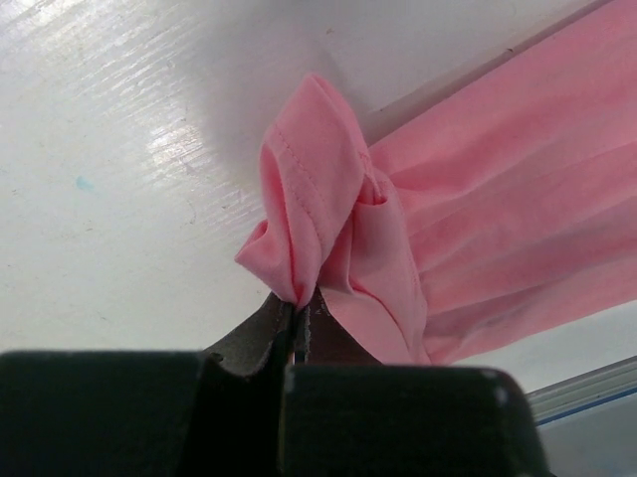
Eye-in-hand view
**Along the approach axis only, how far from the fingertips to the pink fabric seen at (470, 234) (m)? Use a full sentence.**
The forward offset of the pink fabric seen at (470, 234) from the gripper's fingertips along the gripper's axis is 0.03m.

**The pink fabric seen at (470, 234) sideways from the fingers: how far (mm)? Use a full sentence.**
Relative to the jaws, the side-to-side position of the pink fabric seen at (470, 234) is 74mm right.

